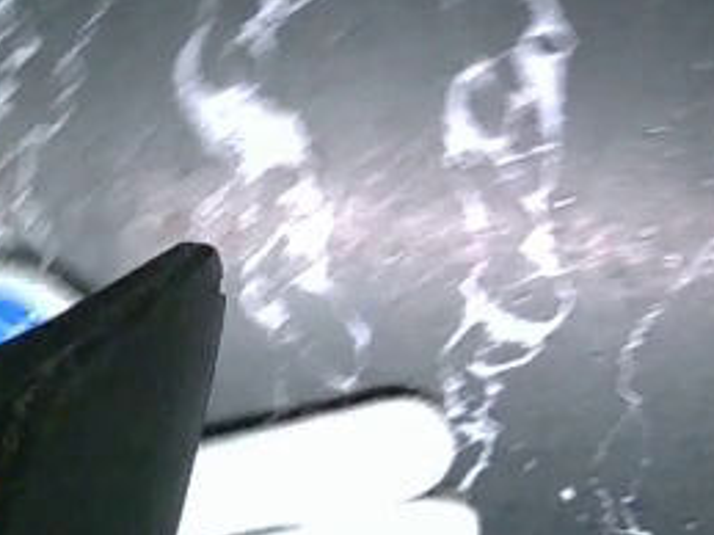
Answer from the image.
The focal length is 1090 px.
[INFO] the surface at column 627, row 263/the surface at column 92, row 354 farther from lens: The surface at column 627, row 263
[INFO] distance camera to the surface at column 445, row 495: 27.5 centimeters
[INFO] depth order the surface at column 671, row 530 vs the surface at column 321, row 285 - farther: The surface at column 671, row 530
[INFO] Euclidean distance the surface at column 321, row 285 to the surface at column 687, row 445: 11.0 centimeters
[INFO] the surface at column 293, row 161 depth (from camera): 22.6 centimeters
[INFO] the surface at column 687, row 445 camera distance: 28.0 centimeters
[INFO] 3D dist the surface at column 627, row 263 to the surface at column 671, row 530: 8.7 centimeters
